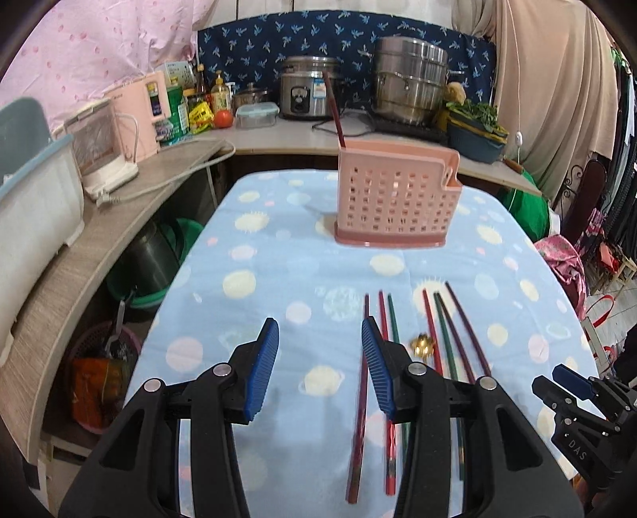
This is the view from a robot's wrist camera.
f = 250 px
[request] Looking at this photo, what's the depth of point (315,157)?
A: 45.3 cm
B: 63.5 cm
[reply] B
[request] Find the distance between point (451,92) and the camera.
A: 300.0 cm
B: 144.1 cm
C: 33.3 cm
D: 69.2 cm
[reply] D
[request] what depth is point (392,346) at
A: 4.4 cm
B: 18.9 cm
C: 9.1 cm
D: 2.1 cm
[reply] C
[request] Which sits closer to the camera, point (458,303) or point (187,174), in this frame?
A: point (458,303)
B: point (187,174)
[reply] A
